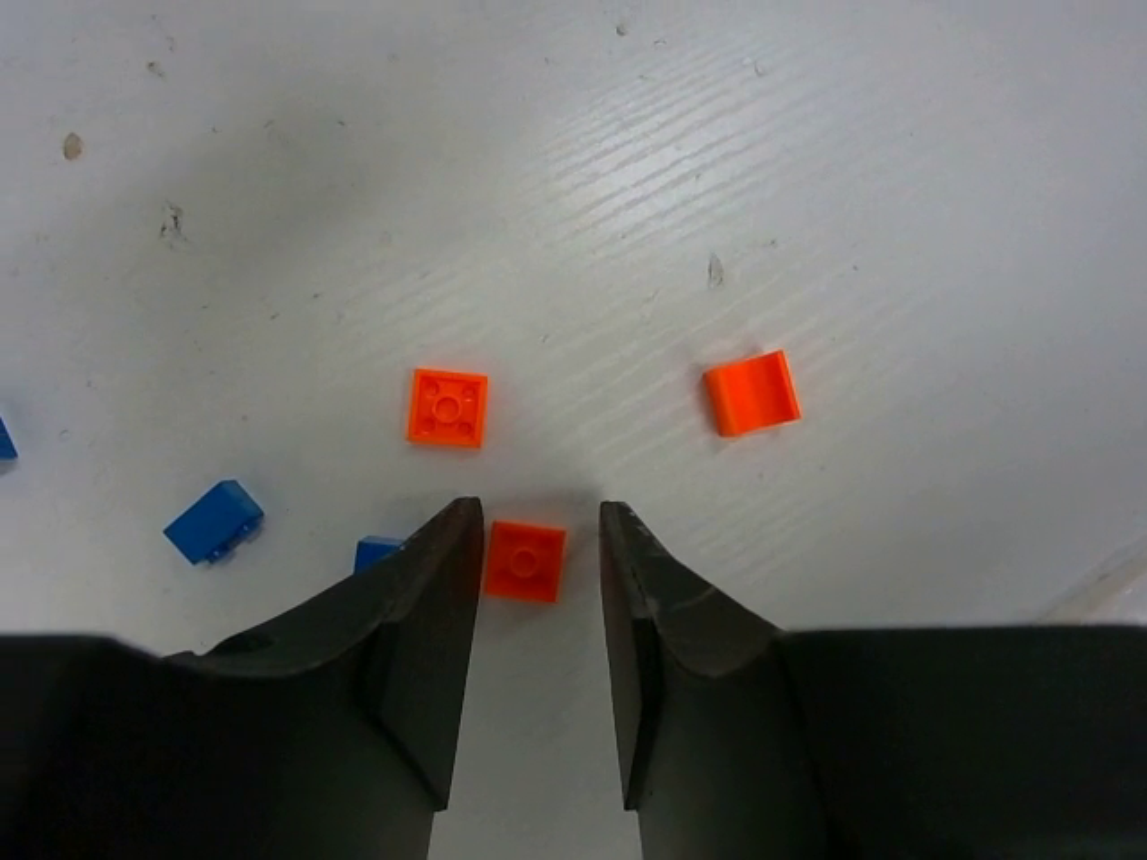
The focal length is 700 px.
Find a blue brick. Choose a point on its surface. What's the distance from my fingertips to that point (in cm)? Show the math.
Where the fingertips would meet: at (550, 516), depth: about 14.9 cm
Blue brick: at (205, 533), depth: about 14.4 cm
Forward = object depth - fingertip depth = 14.4 - 14.9 = -0.5 cm
Right of the fingertips: about -7.1 cm
Down from the fingertips: about 0.3 cm
Straight-line distance = sqrt(forward^2 + right^2 + down^2) = sqrt((-0.5)^2 + (-7.1)^2 + 0.3^2) = 7.1 cm
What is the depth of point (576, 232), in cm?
15.9
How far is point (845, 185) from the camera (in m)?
0.165
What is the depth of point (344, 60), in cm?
15.6
